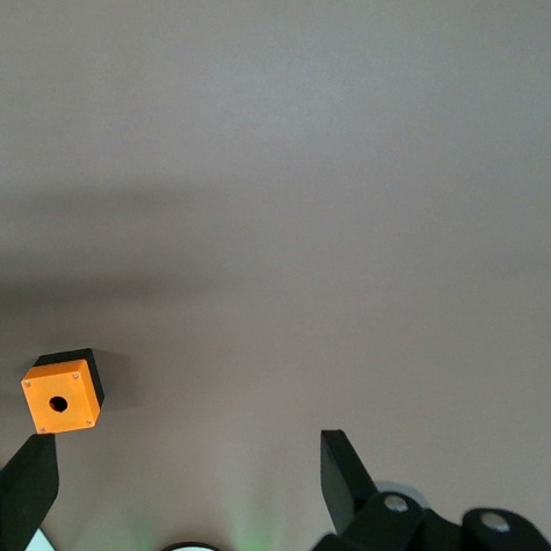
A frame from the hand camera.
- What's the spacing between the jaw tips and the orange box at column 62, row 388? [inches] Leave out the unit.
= 16.2
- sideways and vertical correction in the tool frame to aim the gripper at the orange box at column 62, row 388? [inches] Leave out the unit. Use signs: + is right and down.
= -6.7, 4.6
